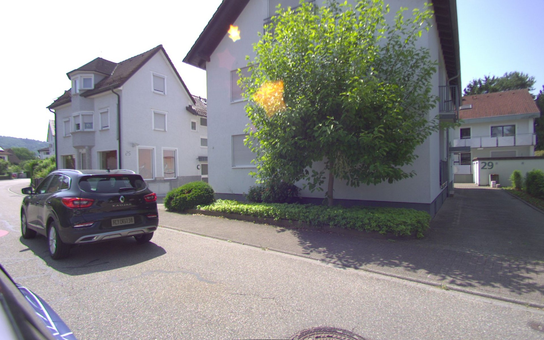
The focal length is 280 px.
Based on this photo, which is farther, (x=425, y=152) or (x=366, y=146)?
(x=425, y=152)

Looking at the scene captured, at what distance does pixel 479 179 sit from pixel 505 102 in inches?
438

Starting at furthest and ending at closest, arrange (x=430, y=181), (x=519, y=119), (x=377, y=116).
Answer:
1. (x=519, y=119)
2. (x=430, y=181)
3. (x=377, y=116)

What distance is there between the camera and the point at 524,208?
34.6 feet

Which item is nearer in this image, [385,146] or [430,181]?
[385,146]

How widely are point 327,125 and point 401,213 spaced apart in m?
2.59

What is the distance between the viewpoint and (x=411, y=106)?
26.6 ft

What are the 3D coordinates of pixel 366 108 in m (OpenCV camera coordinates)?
(2.13, -1.26, 6.08)

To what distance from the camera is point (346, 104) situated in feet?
20.5

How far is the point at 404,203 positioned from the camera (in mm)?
8328

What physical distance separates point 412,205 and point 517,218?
3.04 metres

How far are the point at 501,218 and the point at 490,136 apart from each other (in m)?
28.4

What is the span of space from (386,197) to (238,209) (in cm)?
450

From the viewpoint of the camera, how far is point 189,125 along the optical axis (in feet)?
72.4

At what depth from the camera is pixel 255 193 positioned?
9.97 meters

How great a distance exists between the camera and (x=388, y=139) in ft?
20.2

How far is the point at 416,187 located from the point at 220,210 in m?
5.96

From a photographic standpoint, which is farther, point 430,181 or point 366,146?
point 430,181

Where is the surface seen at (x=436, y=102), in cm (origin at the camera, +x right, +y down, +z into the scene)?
(424, -163, 709)

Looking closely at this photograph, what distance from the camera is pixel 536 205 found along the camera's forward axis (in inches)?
427

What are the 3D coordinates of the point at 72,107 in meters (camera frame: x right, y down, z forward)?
(-14.67, -4.51, 21.23)

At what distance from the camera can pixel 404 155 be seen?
6798 mm

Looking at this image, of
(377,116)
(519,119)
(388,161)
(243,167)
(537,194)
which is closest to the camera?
(377,116)
